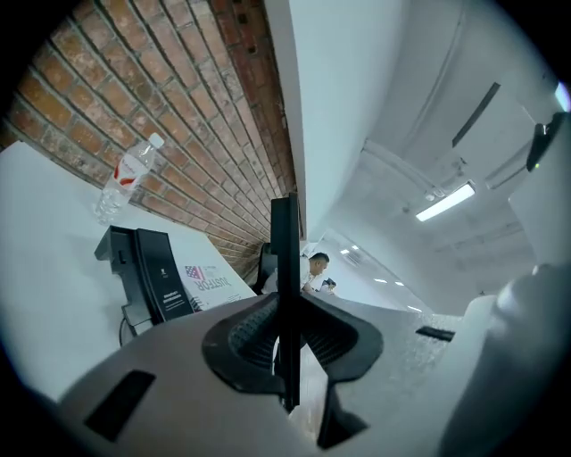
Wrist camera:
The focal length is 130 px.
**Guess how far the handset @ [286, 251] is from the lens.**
10.2 cm from the camera.

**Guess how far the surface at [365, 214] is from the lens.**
302.2 cm from the camera.

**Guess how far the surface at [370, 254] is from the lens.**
288.1 cm from the camera.

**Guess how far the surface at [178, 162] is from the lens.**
36.1 cm from the camera.

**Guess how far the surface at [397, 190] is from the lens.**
207.2 cm from the camera.

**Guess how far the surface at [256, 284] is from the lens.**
120.6 cm from the camera.

